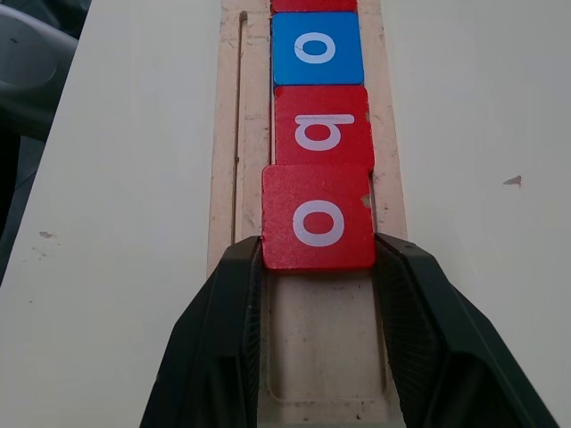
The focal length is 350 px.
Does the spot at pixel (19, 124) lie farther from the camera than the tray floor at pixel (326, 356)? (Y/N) Y
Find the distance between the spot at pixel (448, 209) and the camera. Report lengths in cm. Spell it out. Twelve centimetres
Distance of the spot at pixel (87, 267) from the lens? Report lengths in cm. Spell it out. Twelve centimetres
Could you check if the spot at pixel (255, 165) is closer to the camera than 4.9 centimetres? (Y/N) N
